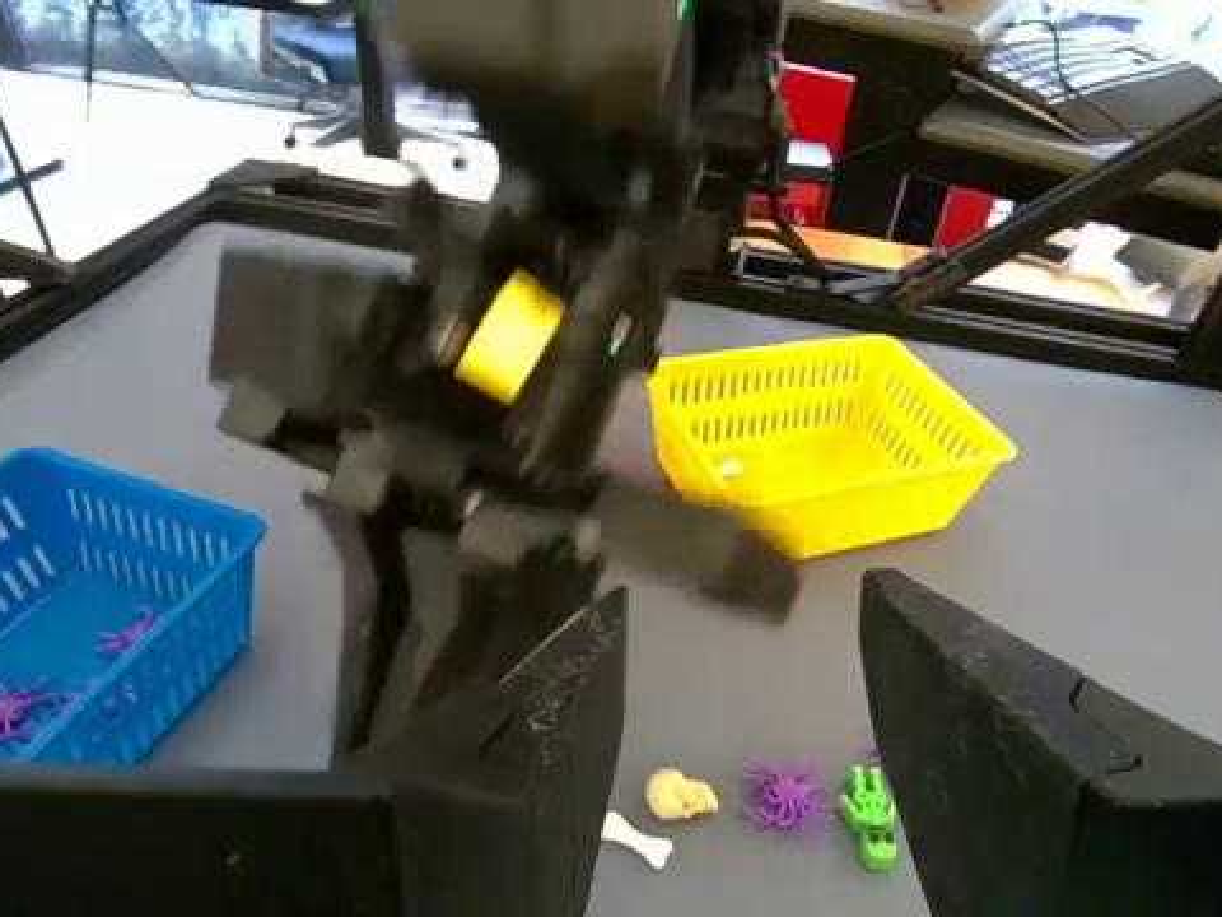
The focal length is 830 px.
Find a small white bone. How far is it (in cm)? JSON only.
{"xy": [650, 849], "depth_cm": 27.3}
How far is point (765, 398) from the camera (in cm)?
44.6
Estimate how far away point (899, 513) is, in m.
0.385
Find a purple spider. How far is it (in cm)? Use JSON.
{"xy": [785, 790], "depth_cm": 29.0}
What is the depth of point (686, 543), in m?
0.168
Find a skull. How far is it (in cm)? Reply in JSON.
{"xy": [678, 793], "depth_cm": 28.2}
